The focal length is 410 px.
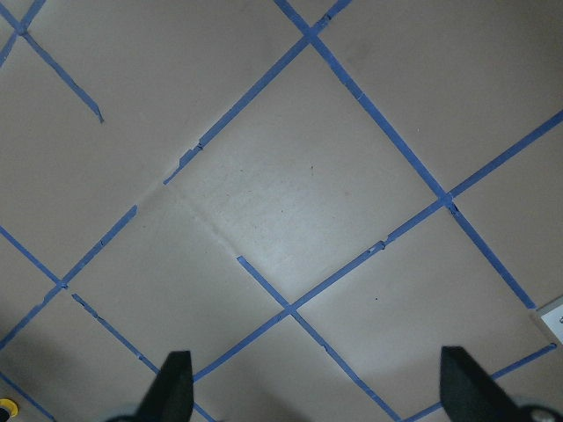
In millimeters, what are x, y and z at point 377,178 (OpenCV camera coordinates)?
(111, -39, 481)

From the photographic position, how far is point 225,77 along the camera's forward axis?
464 millimetres

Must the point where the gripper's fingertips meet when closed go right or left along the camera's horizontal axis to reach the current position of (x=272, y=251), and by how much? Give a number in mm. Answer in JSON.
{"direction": "left", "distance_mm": 26}

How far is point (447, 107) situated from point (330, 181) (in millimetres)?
151

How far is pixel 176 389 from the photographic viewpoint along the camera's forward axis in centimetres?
12.5

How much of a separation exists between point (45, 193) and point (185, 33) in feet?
0.950

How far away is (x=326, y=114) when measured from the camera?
18.24 inches

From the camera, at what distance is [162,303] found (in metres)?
0.586

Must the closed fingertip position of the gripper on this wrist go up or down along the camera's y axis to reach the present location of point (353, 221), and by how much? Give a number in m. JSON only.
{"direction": "up", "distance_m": 0.045}

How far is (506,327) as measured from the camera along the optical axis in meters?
0.526

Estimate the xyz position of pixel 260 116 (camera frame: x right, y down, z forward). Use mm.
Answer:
(-26, -110, 474)

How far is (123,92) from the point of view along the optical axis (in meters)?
0.487

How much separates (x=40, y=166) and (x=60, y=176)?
0.093 feet

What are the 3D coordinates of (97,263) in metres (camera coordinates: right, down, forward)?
(-0.263, 0.074, 0.577)

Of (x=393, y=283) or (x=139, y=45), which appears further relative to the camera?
(x=393, y=283)

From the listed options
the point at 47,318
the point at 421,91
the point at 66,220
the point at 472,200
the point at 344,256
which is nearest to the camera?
the point at 421,91

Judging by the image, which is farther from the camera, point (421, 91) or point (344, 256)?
point (344, 256)

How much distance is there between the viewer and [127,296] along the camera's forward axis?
0.590 metres

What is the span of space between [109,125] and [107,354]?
0.359 m

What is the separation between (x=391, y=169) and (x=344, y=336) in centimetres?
24.2

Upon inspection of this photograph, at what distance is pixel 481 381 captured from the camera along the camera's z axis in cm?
11.8

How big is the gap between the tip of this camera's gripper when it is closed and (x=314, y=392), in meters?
0.493

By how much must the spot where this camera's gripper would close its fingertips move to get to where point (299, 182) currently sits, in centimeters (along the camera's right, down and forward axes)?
(0.8, -9.2, 33.6)

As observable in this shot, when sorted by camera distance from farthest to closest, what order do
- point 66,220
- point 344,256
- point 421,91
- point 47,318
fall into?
1. point 47,318
2. point 66,220
3. point 344,256
4. point 421,91

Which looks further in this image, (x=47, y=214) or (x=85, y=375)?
(x=85, y=375)

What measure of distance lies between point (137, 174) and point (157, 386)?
0.438 metres

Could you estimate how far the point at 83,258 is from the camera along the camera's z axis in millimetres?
577
